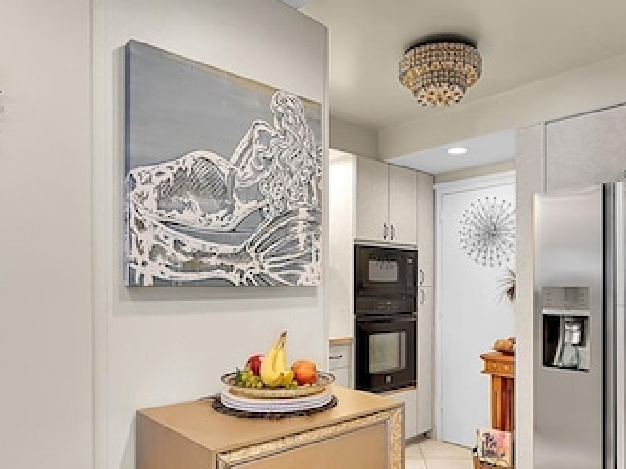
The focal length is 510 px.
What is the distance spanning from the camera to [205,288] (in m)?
1.67

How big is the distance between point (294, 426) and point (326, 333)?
2.42ft

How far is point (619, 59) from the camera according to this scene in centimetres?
278

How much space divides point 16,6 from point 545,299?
2694mm

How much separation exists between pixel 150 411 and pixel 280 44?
133cm

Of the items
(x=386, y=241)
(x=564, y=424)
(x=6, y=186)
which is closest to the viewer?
(x=6, y=186)

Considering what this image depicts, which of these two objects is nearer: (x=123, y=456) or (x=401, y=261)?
(x=123, y=456)

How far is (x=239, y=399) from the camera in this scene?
4.72 feet

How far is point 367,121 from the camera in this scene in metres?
4.17

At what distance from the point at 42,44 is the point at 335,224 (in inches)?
105

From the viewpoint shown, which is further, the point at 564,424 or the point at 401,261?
the point at 401,261

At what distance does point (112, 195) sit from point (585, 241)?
2346 mm

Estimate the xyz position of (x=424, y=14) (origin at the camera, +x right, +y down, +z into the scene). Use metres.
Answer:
(0.55, -1.04, 2.51)

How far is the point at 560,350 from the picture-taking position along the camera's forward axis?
276 centimetres

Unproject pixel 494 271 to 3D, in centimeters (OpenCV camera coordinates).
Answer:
(154, 32, 416)

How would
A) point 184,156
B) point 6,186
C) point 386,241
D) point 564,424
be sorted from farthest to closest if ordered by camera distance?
point 386,241 → point 564,424 → point 184,156 → point 6,186

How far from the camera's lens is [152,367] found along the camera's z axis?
60.6 inches

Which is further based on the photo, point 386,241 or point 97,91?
point 386,241

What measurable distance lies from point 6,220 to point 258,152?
749mm

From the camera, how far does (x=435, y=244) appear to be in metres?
4.59

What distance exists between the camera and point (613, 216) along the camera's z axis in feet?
8.46

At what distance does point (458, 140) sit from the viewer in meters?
3.65

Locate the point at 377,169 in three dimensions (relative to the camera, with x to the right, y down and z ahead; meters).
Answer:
(0.53, -0.51, 4.11)
